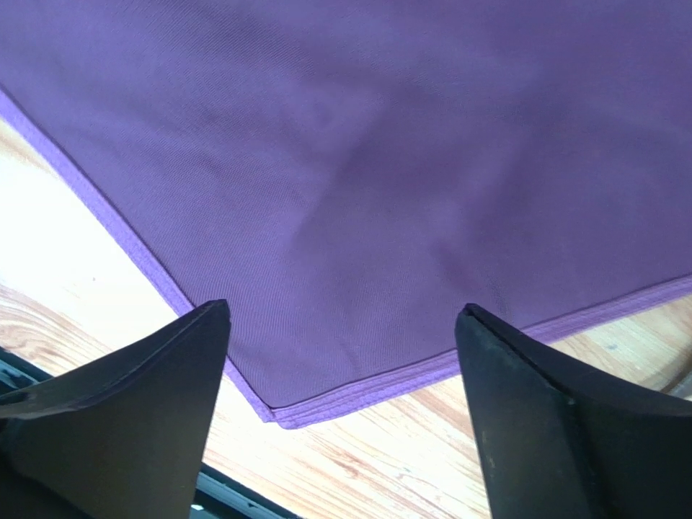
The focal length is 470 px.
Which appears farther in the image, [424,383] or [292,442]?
[292,442]

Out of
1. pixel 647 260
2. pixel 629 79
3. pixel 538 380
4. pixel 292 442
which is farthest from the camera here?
pixel 292 442

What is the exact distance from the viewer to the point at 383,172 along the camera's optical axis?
165mm

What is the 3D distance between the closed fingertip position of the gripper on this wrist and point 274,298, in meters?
0.057

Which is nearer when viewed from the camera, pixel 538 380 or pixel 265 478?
pixel 538 380

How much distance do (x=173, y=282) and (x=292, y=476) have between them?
0.432 ft

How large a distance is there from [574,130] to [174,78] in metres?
0.135

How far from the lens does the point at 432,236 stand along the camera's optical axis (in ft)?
0.570

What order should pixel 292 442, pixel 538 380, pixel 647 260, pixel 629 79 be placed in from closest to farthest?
pixel 538 380
pixel 629 79
pixel 647 260
pixel 292 442

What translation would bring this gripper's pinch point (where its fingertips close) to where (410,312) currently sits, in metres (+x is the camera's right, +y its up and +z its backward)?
(0.029, -0.005, -0.042)

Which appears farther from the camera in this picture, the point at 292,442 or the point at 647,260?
the point at 292,442

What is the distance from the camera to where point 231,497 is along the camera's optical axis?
281 mm

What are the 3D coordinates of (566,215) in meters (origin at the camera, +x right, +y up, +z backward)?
(0.077, 0.015, -0.162)

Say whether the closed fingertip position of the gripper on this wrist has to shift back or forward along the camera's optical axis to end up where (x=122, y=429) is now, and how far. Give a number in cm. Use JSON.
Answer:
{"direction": "back", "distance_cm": 6.9}

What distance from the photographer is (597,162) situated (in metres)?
0.151

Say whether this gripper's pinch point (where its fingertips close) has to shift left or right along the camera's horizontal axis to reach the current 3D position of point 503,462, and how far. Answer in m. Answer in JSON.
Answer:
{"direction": "right", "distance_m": 0.038}

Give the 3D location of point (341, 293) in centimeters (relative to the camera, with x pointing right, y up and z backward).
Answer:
(-0.2, -1.4, -19.3)

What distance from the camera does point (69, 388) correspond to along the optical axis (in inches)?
3.16

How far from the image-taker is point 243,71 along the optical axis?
0.509 feet

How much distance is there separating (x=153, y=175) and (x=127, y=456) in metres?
0.123

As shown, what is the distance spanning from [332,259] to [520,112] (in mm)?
86

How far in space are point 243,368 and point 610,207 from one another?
166mm

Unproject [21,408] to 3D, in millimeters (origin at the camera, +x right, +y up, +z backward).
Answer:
(-48, -22, -67)

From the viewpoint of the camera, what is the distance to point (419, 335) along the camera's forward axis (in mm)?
197

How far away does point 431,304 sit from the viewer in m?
0.188

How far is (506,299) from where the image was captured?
182 millimetres
